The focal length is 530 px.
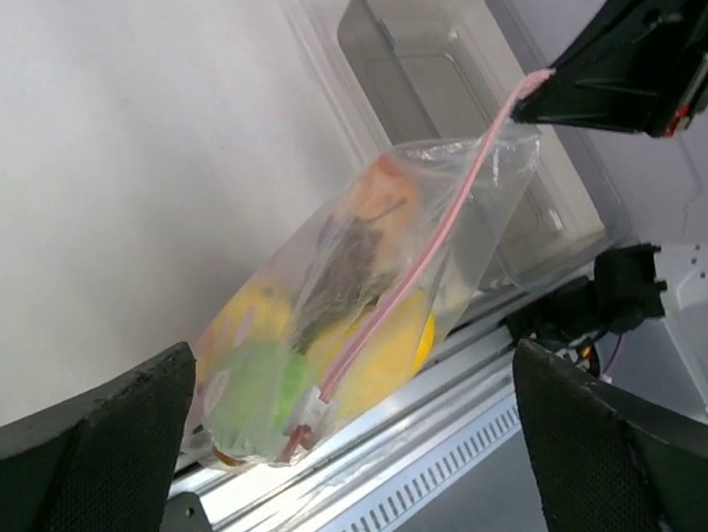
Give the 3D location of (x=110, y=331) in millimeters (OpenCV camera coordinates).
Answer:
(-187, 50, 406)

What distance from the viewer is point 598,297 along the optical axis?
2.021 feet

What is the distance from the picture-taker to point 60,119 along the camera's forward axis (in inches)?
17.58

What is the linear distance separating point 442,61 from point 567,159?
0.270 meters

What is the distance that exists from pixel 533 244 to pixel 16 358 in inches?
24.46

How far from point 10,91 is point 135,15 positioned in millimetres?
151

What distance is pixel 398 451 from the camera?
500mm

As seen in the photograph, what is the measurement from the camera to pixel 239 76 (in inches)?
22.36

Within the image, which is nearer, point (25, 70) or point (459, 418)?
point (25, 70)

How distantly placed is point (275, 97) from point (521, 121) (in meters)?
0.338

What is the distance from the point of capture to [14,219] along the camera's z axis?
0.399m

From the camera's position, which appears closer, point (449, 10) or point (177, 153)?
point (177, 153)

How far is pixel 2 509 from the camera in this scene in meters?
0.068

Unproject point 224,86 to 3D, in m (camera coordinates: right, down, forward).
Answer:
(-0.132, -0.184, 0.552)

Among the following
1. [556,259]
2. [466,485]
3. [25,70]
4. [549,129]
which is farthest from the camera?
[549,129]

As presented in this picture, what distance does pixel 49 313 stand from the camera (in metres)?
0.388

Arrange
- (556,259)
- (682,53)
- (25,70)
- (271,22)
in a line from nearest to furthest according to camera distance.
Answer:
(682,53)
(25,70)
(271,22)
(556,259)

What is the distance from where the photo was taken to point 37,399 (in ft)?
1.191

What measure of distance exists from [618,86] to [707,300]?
1.192 ft

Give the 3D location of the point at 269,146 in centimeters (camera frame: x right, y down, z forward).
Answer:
(-8.7, -12.3, 55.6)

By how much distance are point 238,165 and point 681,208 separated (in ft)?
2.339

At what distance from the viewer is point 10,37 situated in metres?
0.449

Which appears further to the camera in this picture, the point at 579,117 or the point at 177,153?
the point at 177,153
